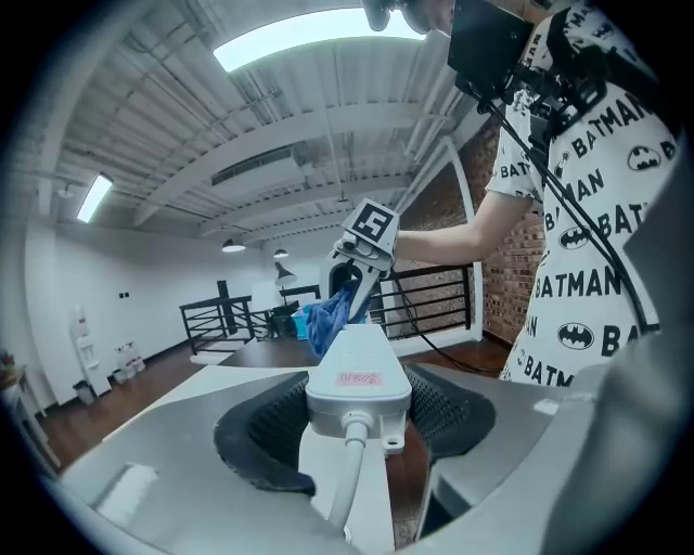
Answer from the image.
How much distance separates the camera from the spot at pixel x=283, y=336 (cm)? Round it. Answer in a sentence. I'd say 96 cm.
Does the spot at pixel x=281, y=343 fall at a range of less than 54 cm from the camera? No
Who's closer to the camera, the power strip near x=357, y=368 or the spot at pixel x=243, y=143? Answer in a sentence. The power strip near x=357, y=368 is closer to the camera.
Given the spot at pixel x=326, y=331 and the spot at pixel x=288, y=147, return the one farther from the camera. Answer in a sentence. The spot at pixel x=288, y=147 is further away.
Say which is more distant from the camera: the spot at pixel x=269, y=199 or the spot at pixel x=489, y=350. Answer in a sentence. That would be the spot at pixel x=269, y=199.
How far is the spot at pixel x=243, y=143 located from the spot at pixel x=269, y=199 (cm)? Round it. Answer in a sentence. I get 193 cm.
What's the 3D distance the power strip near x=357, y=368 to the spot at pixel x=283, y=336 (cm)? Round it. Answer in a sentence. My estimate is 103 cm.
